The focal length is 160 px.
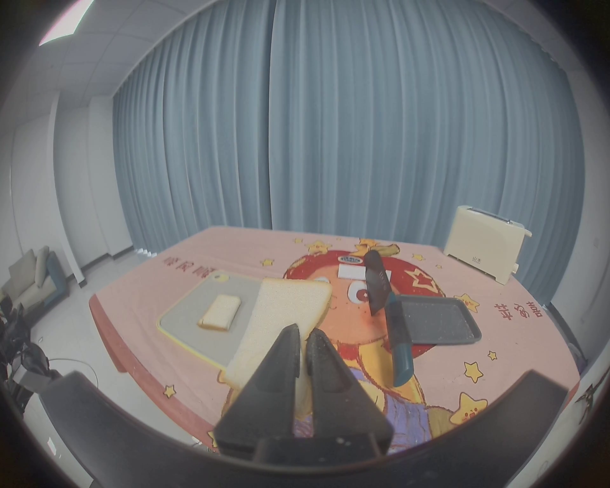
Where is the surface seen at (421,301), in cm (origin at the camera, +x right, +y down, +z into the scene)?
(22.3, 11.0, 26.6)

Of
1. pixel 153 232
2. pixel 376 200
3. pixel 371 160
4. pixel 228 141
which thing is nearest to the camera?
pixel 371 160

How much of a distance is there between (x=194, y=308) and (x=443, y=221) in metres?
1.319

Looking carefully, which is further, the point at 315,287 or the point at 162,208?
the point at 162,208

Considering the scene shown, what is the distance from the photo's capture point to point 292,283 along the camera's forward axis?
0.109 meters

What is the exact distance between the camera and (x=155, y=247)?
1.876 meters

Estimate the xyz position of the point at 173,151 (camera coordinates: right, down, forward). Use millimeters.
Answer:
(-1250, -881, 1185)

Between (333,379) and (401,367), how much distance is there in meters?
0.151

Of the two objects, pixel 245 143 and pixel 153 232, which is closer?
pixel 245 143

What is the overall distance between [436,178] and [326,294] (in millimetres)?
1112

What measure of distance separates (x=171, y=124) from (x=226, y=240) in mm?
1577

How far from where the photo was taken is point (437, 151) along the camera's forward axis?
2.327 feet

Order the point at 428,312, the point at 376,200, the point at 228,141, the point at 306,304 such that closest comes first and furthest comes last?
the point at 306,304 < the point at 428,312 < the point at 376,200 < the point at 228,141

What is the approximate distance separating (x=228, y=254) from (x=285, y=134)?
0.865m

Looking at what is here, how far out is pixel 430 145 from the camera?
0.719 m

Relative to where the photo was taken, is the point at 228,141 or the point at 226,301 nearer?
the point at 226,301

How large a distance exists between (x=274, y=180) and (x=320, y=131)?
1.387 ft

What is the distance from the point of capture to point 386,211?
95.3cm

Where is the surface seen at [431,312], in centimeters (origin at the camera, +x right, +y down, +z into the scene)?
(23.2, 12.4, 24.2)

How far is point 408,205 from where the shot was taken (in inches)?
35.53

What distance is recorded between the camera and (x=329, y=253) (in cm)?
46.3

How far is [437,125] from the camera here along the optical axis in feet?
2.108

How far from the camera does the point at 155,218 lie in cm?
161.8
